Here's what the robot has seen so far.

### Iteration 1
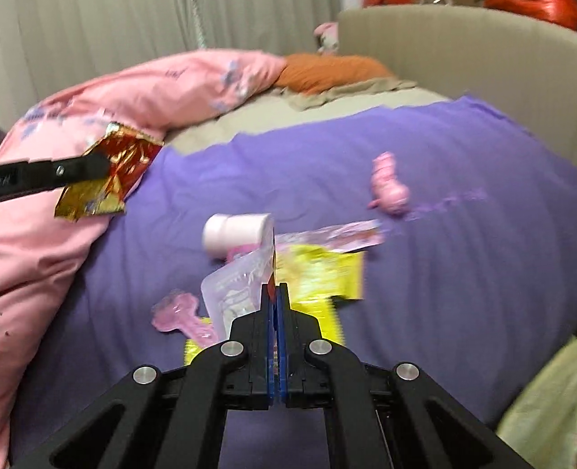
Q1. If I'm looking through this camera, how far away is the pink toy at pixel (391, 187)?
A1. Approximately 32.6 cm.

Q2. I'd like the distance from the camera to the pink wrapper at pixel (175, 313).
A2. Approximately 24.9 cm.

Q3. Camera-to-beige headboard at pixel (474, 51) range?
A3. Approximately 56.7 cm.

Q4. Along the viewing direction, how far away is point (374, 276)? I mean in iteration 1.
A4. Approximately 26.1 cm.


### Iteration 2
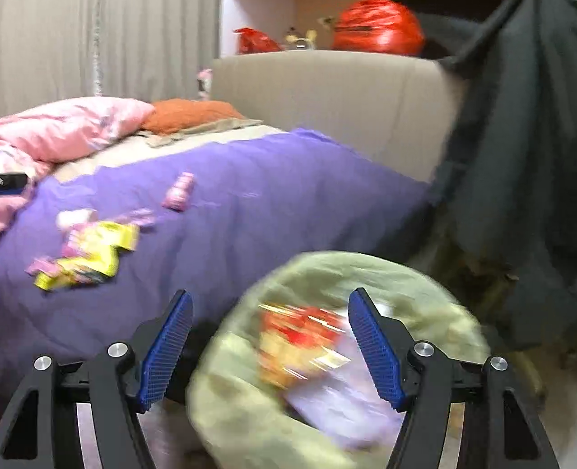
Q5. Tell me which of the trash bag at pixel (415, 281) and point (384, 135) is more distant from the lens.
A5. Point (384, 135).

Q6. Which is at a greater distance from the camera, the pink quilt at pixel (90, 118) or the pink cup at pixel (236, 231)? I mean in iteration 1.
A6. The pink quilt.

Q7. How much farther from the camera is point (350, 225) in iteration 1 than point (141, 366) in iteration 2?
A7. 21.0 cm.

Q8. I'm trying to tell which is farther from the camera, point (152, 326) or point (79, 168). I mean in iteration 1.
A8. Point (152, 326).

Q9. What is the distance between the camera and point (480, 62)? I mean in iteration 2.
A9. Approximately 42.1 cm.

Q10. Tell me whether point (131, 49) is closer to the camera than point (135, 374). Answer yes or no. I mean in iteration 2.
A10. No.

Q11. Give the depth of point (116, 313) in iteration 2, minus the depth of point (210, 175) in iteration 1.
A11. -19.1 cm.

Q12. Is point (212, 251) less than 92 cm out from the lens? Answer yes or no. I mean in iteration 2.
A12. Yes.

